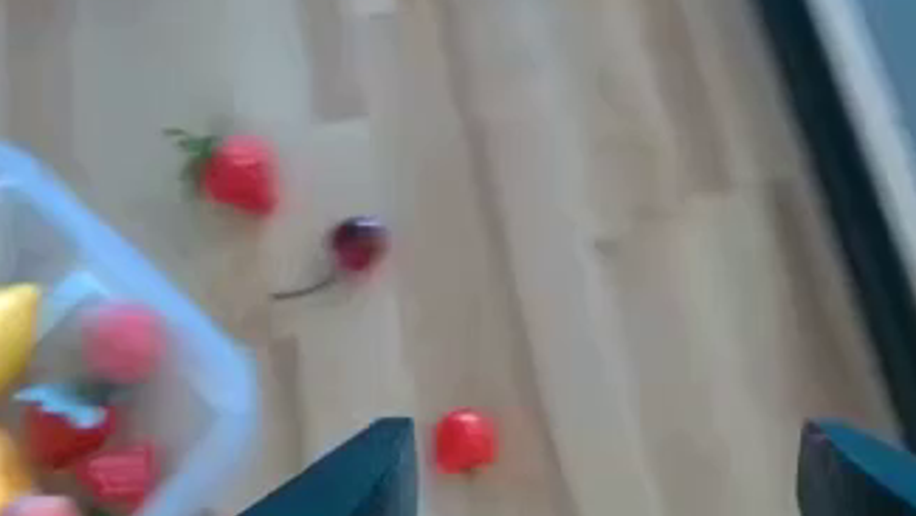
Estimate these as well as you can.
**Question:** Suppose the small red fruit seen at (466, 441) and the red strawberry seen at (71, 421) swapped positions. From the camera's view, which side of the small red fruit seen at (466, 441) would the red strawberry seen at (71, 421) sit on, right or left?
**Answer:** Right.

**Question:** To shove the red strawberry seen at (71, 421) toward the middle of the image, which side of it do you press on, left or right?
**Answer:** Left.

